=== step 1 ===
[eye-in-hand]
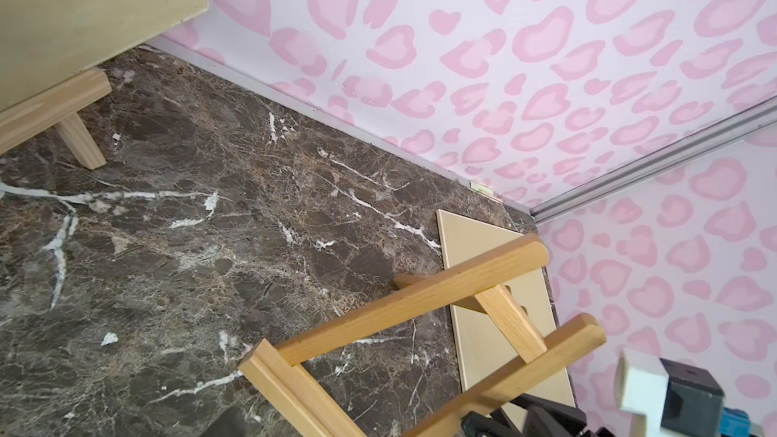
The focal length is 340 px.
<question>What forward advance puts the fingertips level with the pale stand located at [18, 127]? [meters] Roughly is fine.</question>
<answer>0.15 m</answer>
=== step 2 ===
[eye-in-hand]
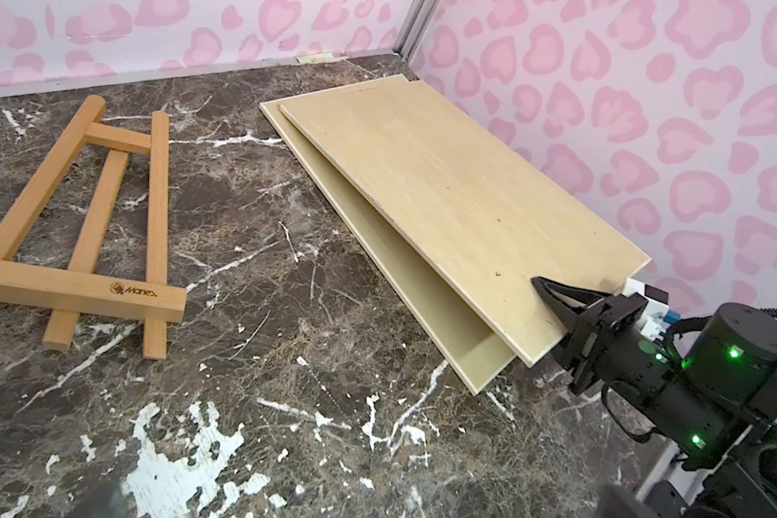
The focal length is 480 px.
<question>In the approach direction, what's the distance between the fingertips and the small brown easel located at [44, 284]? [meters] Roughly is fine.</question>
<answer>0.27 m</answer>
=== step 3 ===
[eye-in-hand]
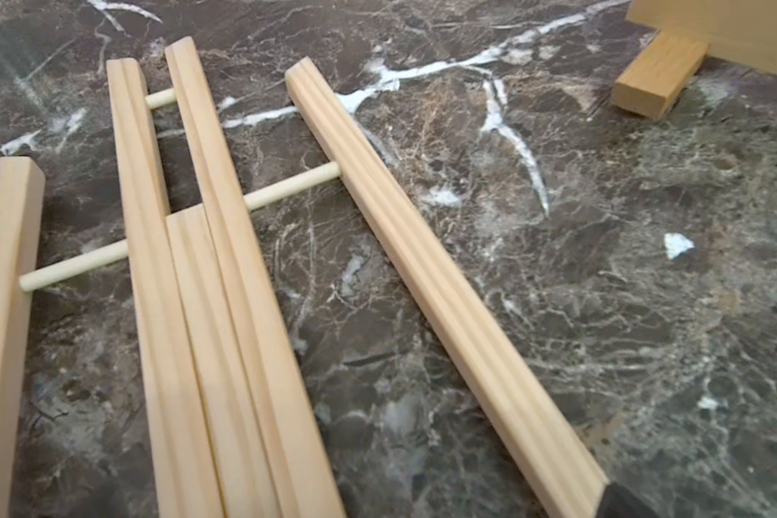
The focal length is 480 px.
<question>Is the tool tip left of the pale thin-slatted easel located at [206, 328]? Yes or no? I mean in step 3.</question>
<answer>no</answer>
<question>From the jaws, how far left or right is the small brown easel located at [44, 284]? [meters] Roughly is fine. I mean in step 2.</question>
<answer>left: 0.25 m</answer>
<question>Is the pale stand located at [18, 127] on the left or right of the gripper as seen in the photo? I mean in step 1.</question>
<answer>left</answer>
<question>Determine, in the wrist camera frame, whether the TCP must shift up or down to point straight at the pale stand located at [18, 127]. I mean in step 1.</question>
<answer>up</answer>
